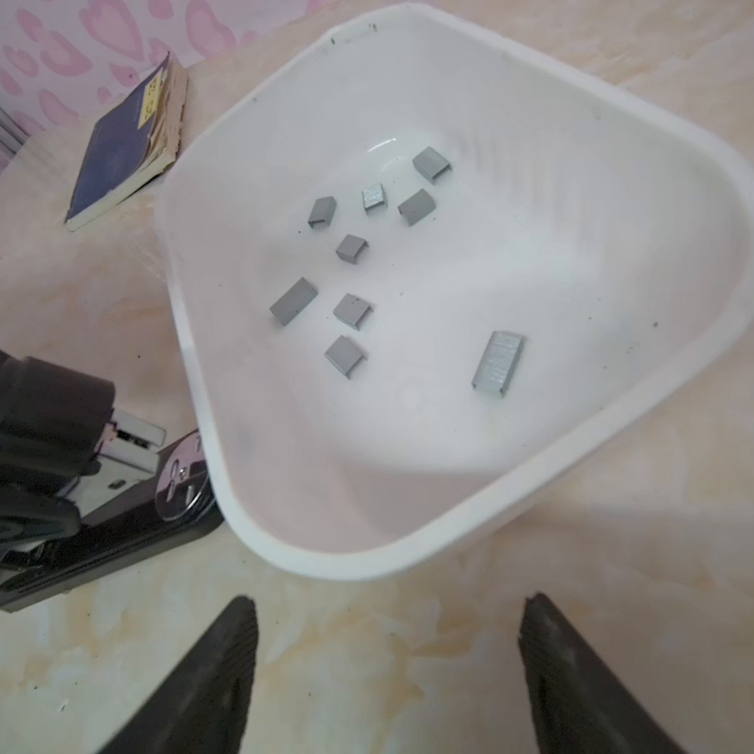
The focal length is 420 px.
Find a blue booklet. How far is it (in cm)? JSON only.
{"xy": [125, 149], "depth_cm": 41.5}
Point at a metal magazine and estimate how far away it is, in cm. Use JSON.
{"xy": [132, 437], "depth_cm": 12.7}
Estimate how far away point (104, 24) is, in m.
0.51
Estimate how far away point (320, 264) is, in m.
0.25
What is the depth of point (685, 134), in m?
0.12
